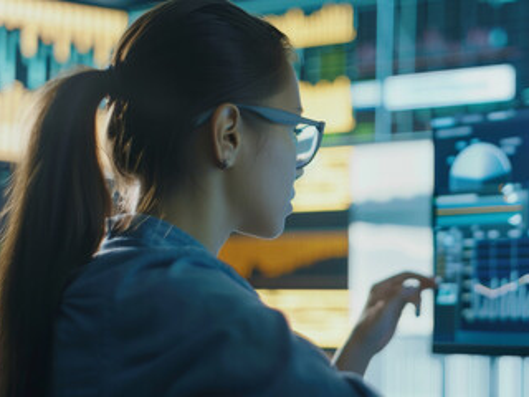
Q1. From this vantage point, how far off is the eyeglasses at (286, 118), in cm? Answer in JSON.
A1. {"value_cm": 140.6}

